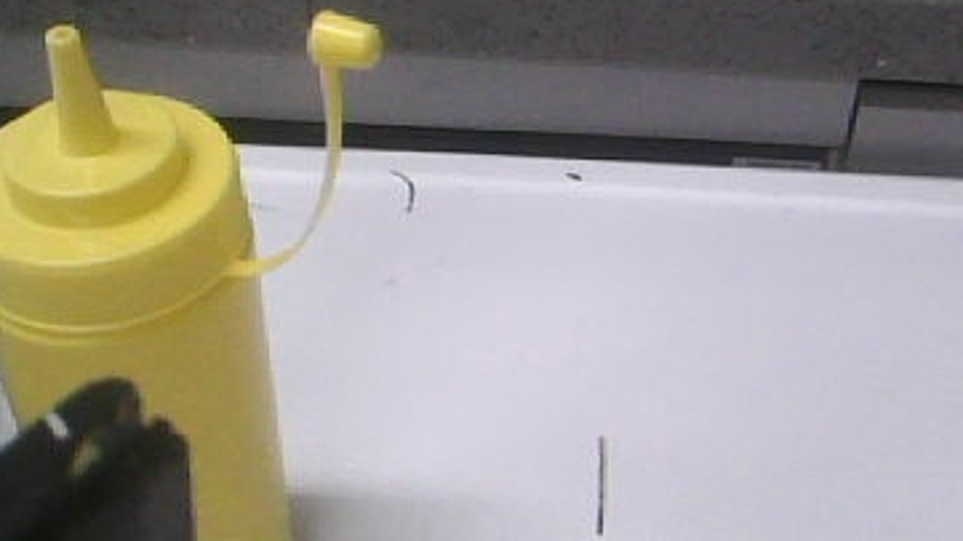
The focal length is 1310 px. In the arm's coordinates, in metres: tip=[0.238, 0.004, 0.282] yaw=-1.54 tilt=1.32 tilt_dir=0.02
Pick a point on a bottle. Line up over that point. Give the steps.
Bottle: at (105, 209)
Spot straight below the gripper: below the picture
Error right in the picture ≈ -0.102 m
Error up in the picture ≈ 0.139 m
Picture right, in the arm's axes = (cos(yaw), sin(yaw)) = (cos(-1.54), sin(-1.54)) = (0.031, -1.000)
Picture up, in the arm's axes = (-sin(yaw), cos(yaw)) = (1.000, 0.031)
Move = error right · picture right + error up · picture up = -0.102 · (0.031, -1.000) + 0.139 · (1.000, 0.031) = (0.136, 0.106) m
Goal = tip + move = (0.238, 0.004) + (0.136, 0.106) = (0.374, 0.110) m
Distance to move = √(0.136² + 0.106²) = 0.172 m
Lined up already (within 0.02 m)? 0.172 ≥ 0.02, so no
